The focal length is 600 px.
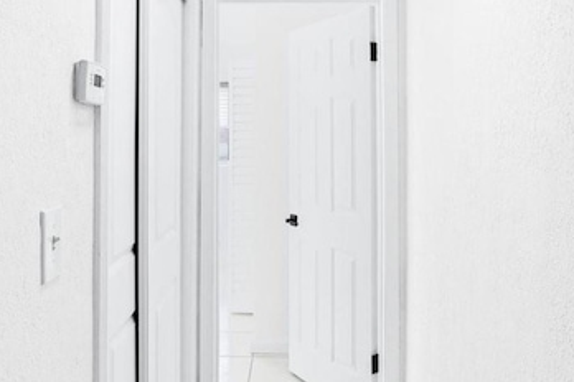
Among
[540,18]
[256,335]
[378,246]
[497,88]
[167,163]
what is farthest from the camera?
[256,335]

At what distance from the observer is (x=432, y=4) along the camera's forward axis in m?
2.12

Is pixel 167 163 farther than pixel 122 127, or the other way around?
pixel 167 163

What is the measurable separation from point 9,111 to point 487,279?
1.21 metres

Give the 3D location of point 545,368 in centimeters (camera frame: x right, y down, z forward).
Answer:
(53, 36, 123)

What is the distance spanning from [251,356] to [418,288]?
1.75 m

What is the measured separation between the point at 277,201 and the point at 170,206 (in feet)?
5.33

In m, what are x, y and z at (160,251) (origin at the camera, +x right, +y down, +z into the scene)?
(-0.45, 0.21, 2.13)

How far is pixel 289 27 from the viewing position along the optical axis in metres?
3.83

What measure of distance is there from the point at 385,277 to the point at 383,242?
0.50 feet

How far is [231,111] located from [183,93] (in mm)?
1861

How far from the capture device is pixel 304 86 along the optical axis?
326 centimetres

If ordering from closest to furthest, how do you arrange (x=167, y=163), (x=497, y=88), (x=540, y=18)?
(x=540, y=18) < (x=497, y=88) < (x=167, y=163)

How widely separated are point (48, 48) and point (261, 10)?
2.99m

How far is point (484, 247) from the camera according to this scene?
161cm

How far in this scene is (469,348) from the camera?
5.67 ft

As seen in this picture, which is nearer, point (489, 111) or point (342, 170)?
point (489, 111)

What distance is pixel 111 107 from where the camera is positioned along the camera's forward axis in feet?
5.10

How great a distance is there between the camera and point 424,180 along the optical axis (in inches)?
88.3

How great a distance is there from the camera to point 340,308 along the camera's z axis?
2974 millimetres

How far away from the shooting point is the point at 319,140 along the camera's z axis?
10.2ft

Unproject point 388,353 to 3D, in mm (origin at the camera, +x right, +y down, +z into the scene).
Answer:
(446, 711, 2630)

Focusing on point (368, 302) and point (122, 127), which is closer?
point (122, 127)
